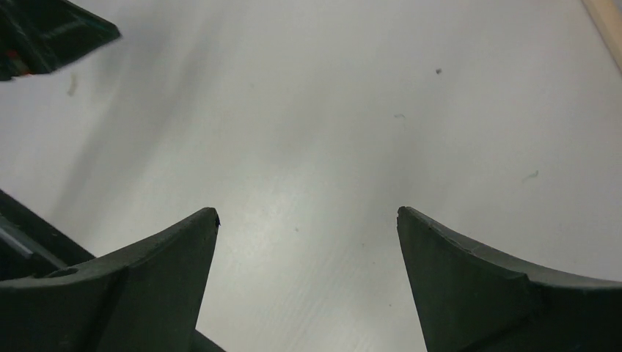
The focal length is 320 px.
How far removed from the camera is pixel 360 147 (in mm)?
332

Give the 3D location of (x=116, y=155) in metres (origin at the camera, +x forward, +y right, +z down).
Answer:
(0.387, -0.236, -0.027)

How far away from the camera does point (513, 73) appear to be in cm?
31.2

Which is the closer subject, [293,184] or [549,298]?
[549,298]

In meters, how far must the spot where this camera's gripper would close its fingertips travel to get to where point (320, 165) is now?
0.191

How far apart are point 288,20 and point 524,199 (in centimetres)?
31.0

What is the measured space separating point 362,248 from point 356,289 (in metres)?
0.041

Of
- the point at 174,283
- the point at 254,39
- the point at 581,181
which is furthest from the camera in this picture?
the point at 254,39

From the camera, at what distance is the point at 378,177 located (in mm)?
325

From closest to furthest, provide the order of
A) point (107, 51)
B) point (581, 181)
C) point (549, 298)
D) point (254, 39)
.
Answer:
point (549, 298), point (581, 181), point (254, 39), point (107, 51)

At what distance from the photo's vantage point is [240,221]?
348mm

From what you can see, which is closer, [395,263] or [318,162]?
[395,263]

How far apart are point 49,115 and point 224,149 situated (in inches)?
10.05

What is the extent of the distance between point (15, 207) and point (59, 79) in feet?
0.580

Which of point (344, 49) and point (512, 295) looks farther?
point (344, 49)

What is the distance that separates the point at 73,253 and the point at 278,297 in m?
0.265

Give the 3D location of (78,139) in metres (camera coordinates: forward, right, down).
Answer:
(0.400, -0.294, -0.048)

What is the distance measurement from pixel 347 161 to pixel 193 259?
235 millimetres

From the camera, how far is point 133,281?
8.0cm

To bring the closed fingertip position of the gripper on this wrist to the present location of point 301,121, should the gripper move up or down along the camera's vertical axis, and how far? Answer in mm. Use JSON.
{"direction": "up", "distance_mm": 78}

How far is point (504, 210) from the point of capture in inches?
11.83

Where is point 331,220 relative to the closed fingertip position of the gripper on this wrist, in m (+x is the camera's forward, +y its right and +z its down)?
(0.180, 0.024, 0.028)

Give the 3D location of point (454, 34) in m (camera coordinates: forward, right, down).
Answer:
(0.326, 0.150, -0.148)

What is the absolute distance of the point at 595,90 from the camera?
0.973 ft

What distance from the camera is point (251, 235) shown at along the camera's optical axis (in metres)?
0.344

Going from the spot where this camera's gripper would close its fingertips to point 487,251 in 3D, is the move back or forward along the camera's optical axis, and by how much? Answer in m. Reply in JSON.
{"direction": "back", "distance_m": 0.057}

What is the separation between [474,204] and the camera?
30.6cm
